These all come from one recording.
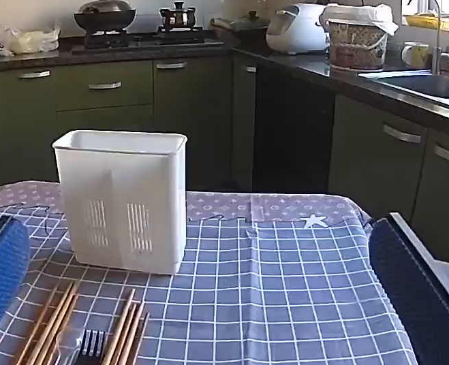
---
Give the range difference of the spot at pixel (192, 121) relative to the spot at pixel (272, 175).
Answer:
The spot at pixel (192, 121) sits 291 mm further back.
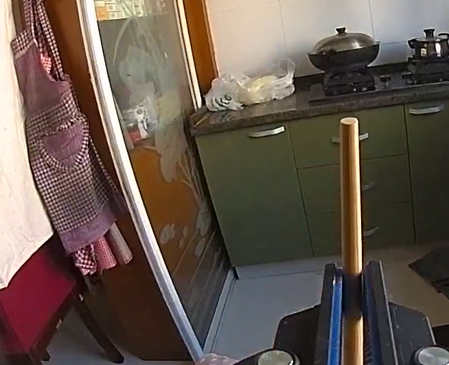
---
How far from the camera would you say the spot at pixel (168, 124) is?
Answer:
1656 mm or so.
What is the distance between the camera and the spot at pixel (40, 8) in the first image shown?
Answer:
Somewhere near 2065 mm.
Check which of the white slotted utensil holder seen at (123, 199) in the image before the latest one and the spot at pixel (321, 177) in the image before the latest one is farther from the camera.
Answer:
It's the spot at pixel (321, 177) in the image before the latest one.
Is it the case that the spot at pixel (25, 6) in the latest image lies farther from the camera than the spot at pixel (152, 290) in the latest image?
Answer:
No
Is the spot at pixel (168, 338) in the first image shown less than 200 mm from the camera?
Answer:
No
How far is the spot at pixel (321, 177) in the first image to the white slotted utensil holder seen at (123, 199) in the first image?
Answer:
The distance is about 1052 mm.
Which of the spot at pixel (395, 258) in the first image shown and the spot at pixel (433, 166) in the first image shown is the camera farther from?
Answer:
I think the spot at pixel (433, 166) in the first image shown.
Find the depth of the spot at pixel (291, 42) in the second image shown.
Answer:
Its depth is about 2066 mm.
